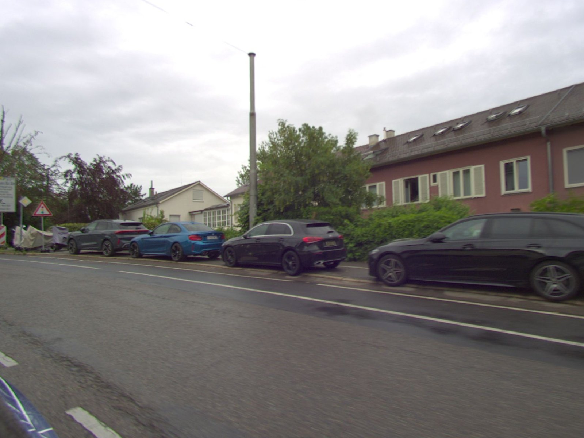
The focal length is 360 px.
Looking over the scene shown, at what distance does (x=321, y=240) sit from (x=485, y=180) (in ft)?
35.7

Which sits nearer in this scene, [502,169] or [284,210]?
[284,210]

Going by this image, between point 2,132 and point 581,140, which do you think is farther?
point 2,132

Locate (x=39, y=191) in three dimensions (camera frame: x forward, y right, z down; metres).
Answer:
(54.57, -36.80, -3.87)

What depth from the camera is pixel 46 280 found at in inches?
392

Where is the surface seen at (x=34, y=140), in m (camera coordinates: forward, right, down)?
(33.41, -23.06, -6.86)

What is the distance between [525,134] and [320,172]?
29.0 feet

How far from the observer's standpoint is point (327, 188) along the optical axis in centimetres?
1439

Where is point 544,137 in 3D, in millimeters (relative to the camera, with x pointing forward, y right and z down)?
(14335, 10170, -3221)

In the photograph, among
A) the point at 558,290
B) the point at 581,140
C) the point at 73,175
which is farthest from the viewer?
the point at 73,175

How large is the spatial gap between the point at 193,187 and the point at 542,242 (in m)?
39.0

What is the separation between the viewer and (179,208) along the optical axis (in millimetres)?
40449

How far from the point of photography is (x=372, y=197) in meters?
16.1

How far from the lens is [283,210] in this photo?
1401 cm

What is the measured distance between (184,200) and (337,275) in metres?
34.5

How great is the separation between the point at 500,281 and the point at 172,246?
10562 mm

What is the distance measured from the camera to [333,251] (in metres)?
9.53

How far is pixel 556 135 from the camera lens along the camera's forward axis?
1398 cm

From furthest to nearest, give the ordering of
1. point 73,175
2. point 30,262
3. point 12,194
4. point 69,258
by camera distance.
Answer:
1. point 73,175
2. point 12,194
3. point 69,258
4. point 30,262

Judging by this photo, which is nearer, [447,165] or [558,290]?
[558,290]

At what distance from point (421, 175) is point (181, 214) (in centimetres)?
2886

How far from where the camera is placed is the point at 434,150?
700 inches

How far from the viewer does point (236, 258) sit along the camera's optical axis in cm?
1111
